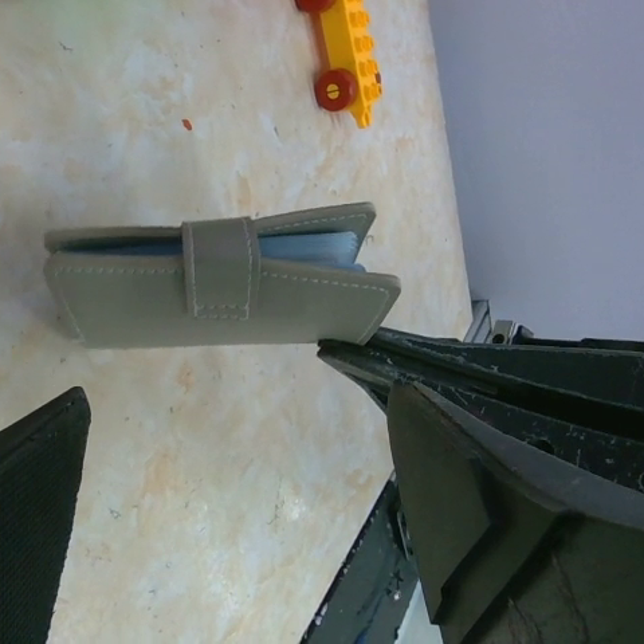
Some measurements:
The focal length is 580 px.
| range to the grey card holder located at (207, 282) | 171 mm. |
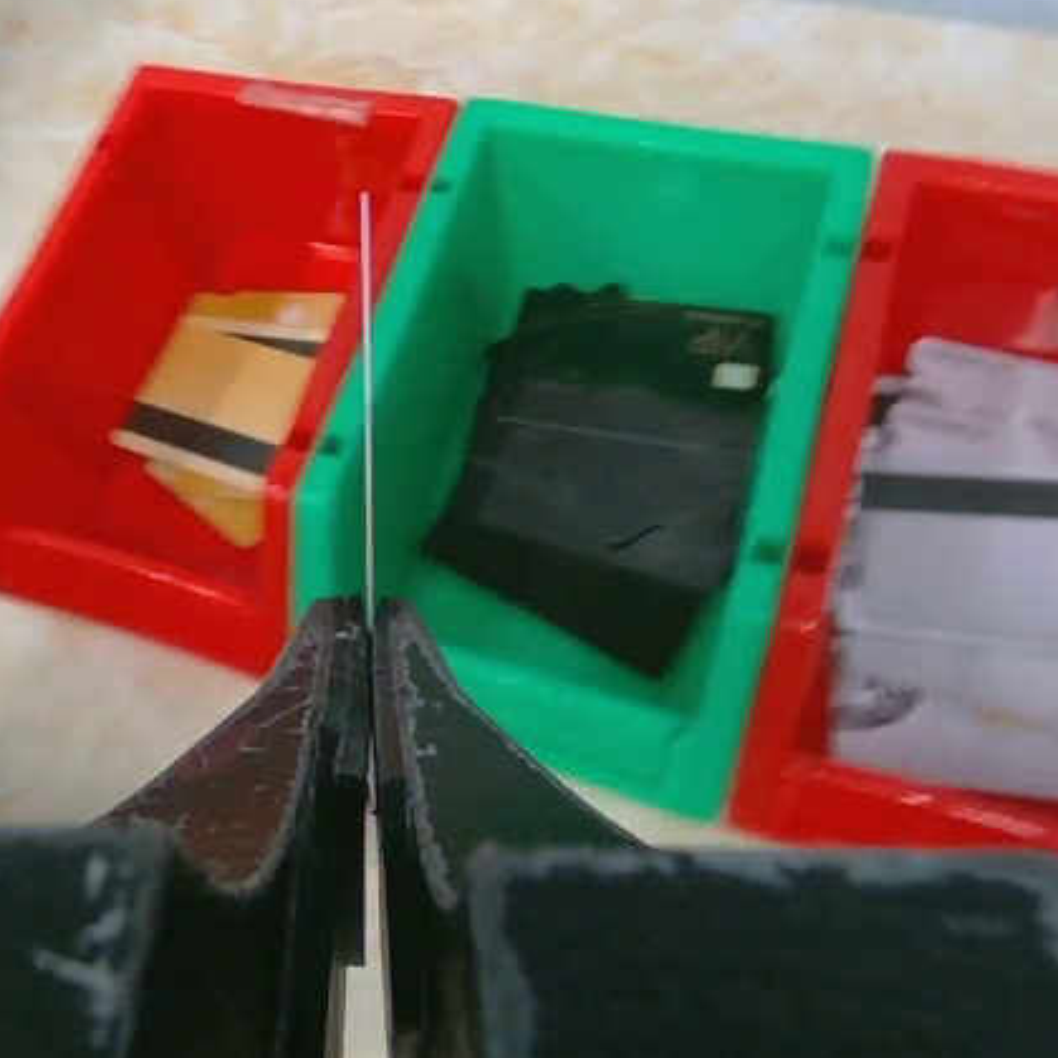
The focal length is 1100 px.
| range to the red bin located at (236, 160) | 381 mm. |
